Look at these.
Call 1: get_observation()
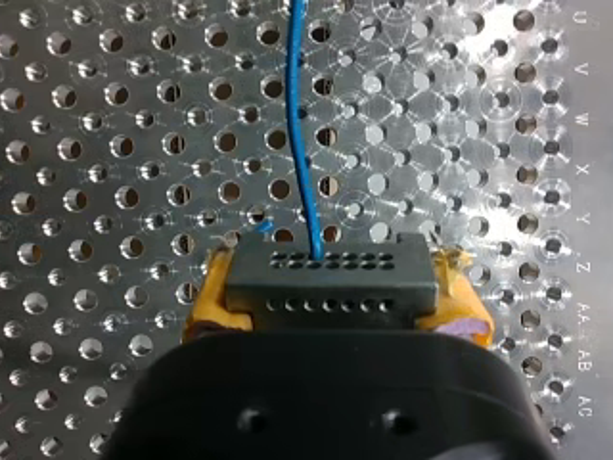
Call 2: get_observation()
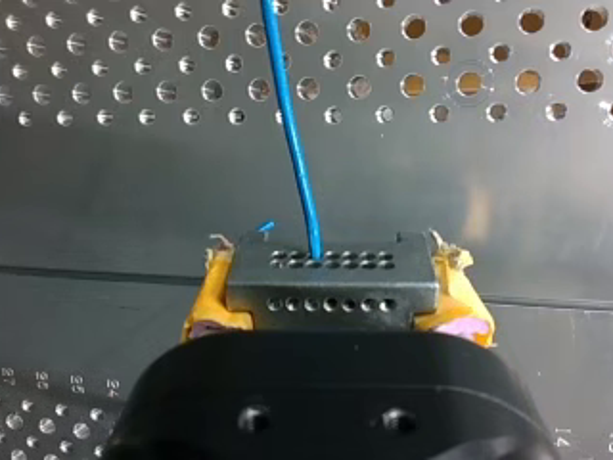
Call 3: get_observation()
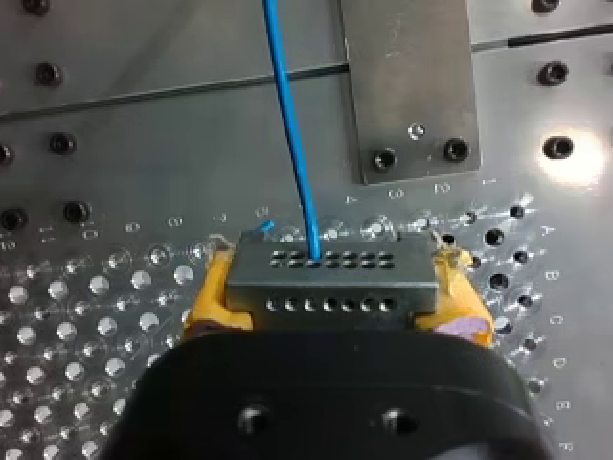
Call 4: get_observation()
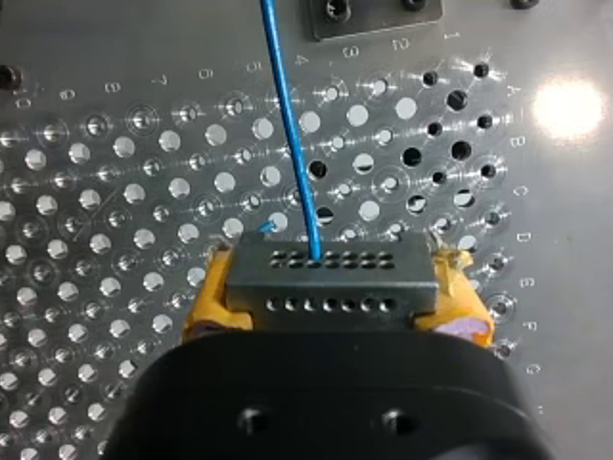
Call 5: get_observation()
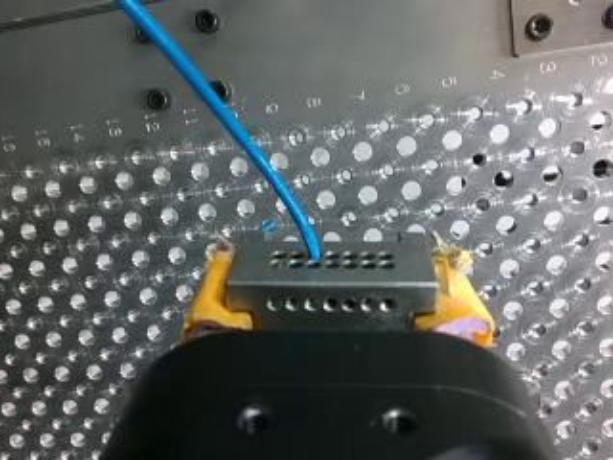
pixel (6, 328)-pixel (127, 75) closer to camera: Pixel (127, 75).
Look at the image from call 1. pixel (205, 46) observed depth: 22.8cm.
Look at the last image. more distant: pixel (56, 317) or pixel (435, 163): Pixel (56, 317).
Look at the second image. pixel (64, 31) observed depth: 25.1cm.
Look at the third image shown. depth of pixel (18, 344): 28.2cm.
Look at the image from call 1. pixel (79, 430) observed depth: 24.0cm.
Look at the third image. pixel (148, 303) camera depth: 27.2cm.
